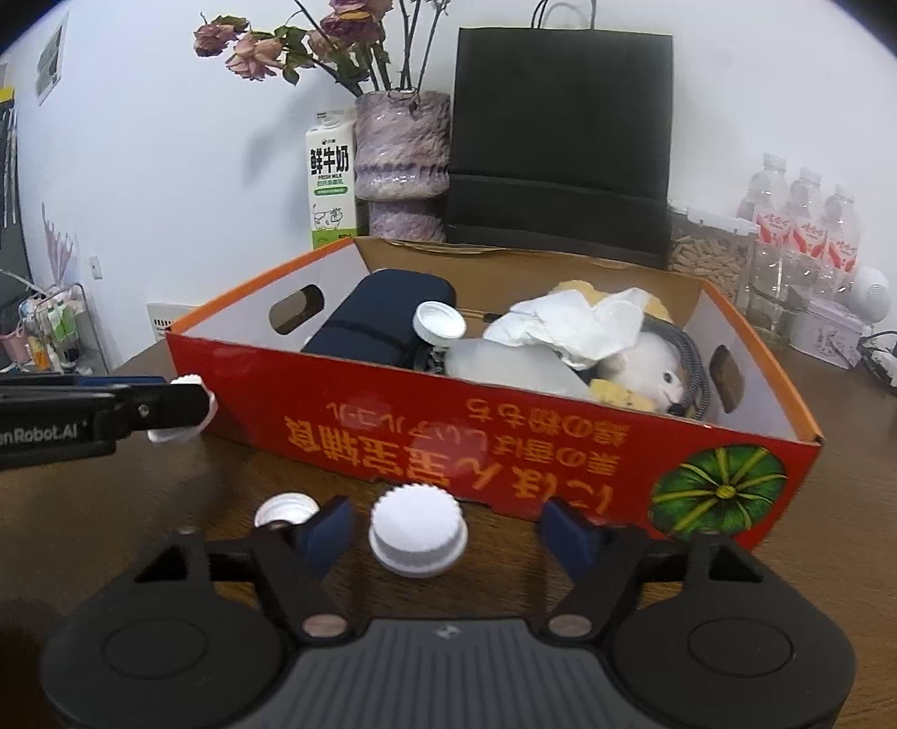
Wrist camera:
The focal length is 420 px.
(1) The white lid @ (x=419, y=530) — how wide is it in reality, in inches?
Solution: 1.5 inches
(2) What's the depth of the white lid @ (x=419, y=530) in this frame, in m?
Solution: 0.158 meters
